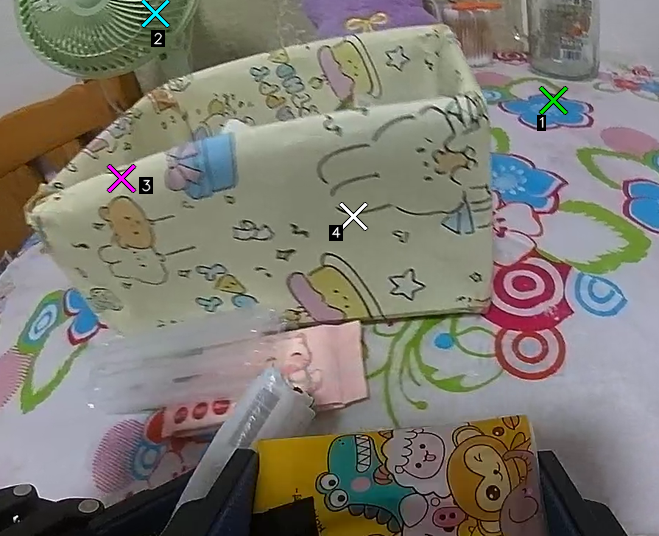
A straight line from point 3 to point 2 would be thirty-three centimetres long.
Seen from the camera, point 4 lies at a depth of sixteen centimetres.
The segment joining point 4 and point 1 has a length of thirty-one centimetres.
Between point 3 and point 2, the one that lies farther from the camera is point 2.
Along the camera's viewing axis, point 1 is thirty-six centimetres out.
